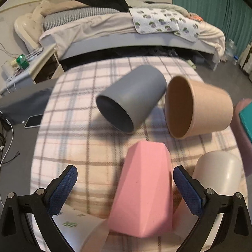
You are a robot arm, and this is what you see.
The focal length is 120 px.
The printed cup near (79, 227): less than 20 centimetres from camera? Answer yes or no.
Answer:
Yes
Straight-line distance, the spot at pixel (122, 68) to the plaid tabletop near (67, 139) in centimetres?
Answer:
Somewhere around 22 centimetres.
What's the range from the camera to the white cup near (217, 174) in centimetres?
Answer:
Approximately 8 centimetres.
